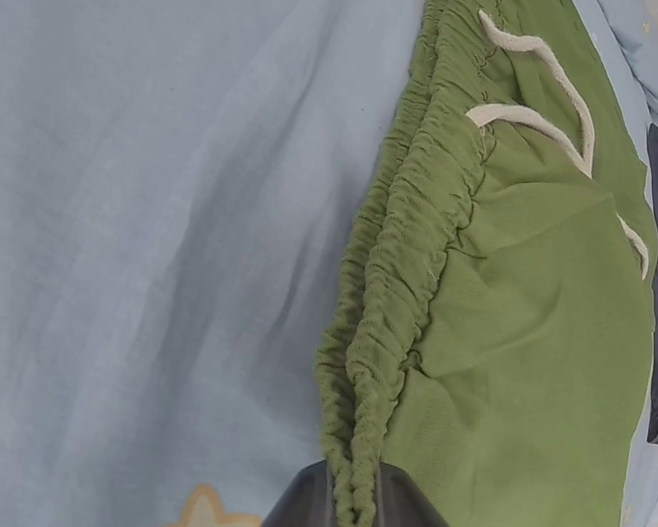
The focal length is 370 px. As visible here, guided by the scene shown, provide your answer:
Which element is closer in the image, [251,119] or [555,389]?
[251,119]

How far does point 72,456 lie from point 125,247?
5.0 centimetres

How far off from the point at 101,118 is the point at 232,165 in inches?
1.41

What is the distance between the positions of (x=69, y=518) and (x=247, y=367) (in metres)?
0.059

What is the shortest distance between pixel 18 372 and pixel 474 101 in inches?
6.57

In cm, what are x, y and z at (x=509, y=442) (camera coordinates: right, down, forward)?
(7.5, 7.5, 13.4)

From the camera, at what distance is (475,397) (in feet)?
0.395

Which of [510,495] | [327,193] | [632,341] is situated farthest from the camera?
[632,341]

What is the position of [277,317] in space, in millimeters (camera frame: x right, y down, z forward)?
(-15, 15, 104)

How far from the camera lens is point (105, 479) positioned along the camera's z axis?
0.234ft

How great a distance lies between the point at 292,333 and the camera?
0.105 m

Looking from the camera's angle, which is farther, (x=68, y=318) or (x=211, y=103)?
(x=211, y=103)

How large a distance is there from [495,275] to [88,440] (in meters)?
0.134

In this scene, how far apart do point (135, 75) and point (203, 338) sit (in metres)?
0.070

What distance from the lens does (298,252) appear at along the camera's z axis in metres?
0.109

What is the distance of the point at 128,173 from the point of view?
8.2cm

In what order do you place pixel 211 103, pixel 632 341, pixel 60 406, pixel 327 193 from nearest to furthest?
pixel 60 406, pixel 211 103, pixel 327 193, pixel 632 341

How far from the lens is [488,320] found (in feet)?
0.399

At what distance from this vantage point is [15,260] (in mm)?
66

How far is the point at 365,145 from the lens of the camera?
126 mm

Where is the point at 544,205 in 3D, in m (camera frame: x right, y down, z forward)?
(0.088, -0.025, 0.136)

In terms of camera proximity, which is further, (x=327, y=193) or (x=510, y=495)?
(x=510, y=495)

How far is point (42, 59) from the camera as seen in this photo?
0.070 meters
